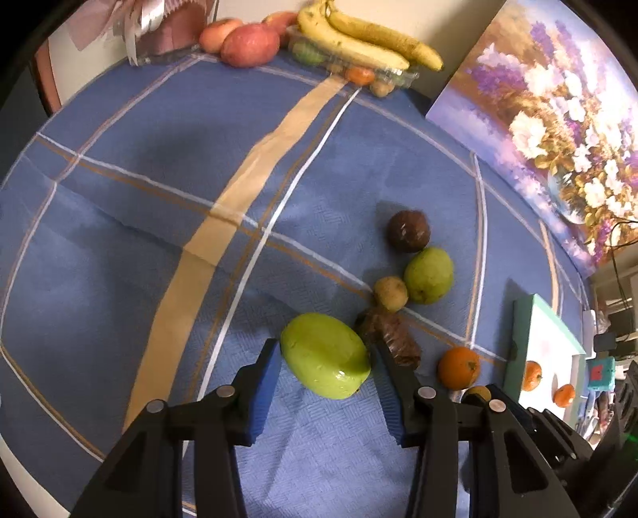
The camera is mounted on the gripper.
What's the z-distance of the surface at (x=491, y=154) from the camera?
27.5cm or so.
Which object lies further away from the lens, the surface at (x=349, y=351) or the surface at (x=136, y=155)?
I think the surface at (x=136, y=155).
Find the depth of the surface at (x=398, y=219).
Maybe 17.0cm.
